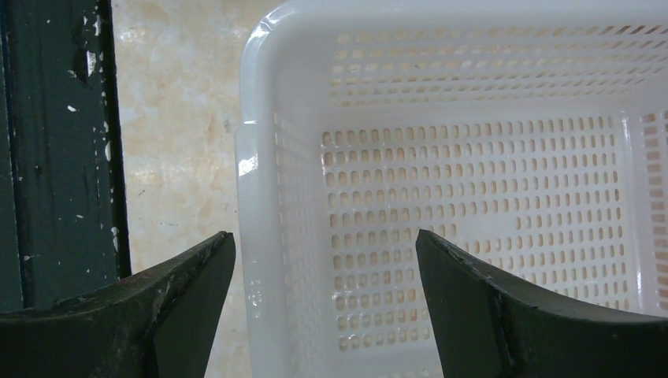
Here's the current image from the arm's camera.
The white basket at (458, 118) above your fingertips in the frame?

Yes.

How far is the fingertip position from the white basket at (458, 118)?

187 millimetres.

